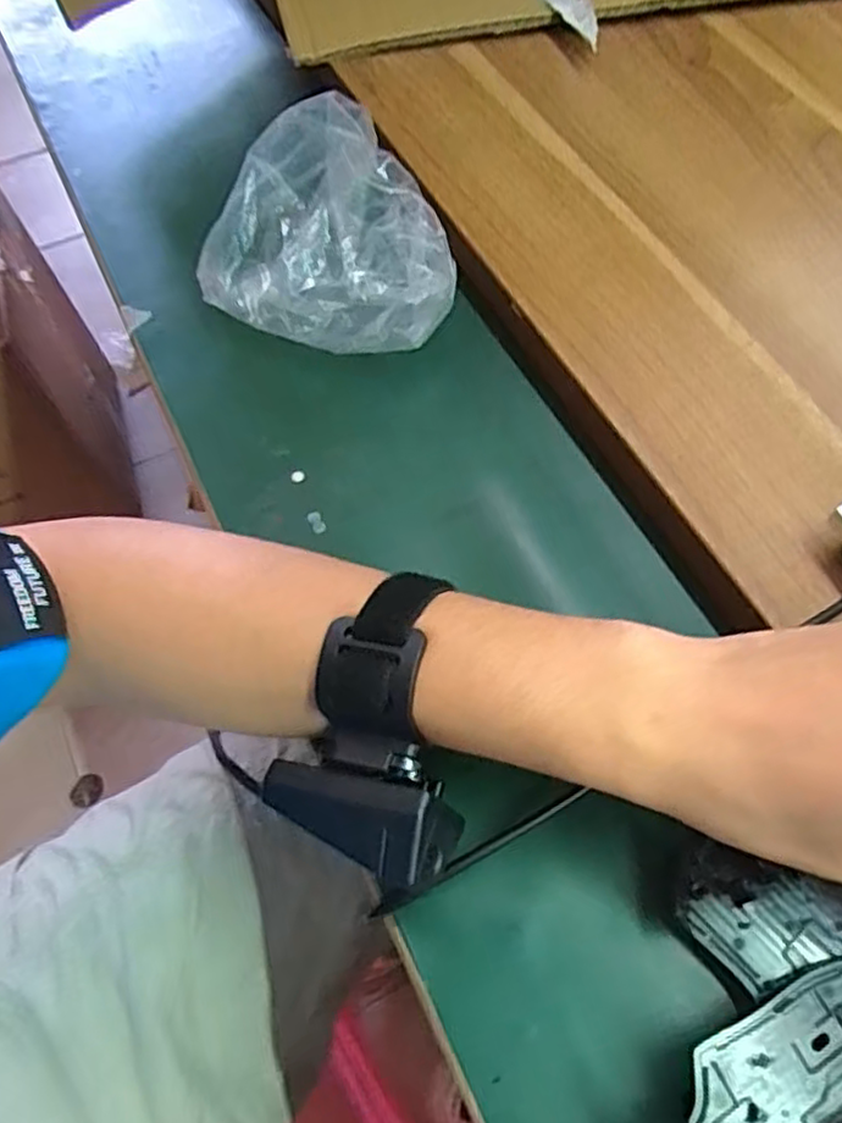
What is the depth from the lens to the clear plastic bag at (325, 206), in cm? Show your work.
Edges: (330, 89), (329, 353)
Real span parallel to the image plane ~ 13.6 cm
Apparent span = sqrt((330 - 329)**2 + (353 - 89)**2) = 264 px
Focal length ~ 760 px
Distance from the camera = focal length * real span / apparent span = 760 * 13.6 / 264 = 39.2 cm
